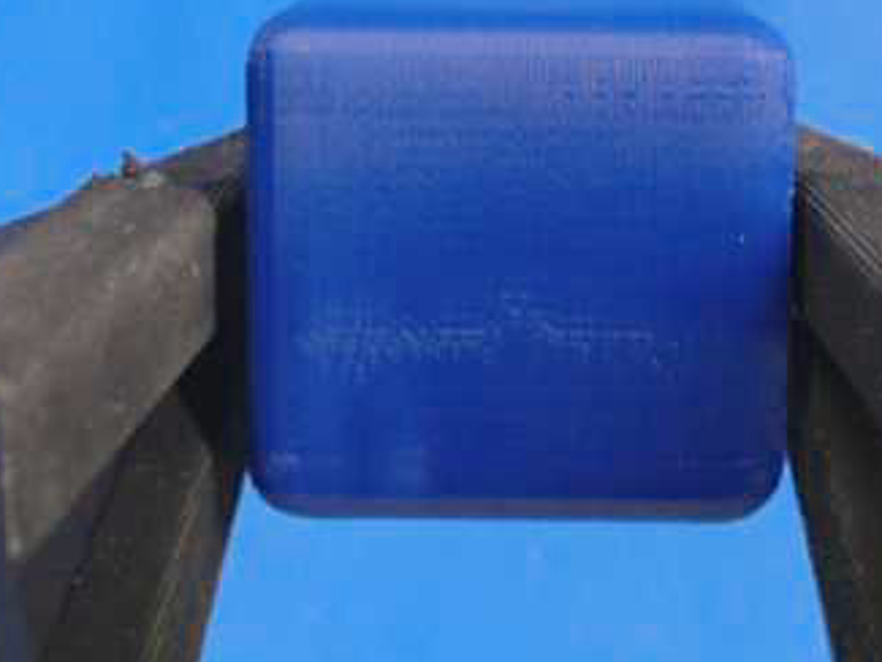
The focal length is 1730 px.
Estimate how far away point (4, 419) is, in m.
0.095
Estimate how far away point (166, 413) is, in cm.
13.7
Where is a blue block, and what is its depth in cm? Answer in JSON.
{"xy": [519, 245], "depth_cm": 13.1}
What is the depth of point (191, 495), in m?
0.134
